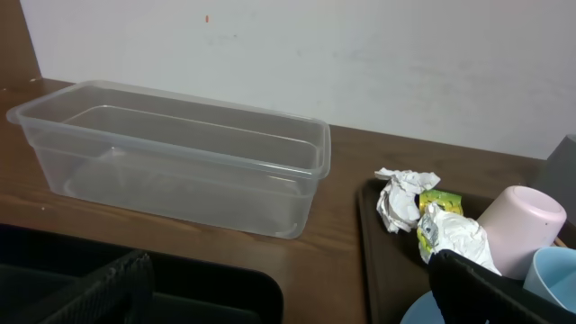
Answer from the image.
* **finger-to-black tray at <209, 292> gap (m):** 0.178
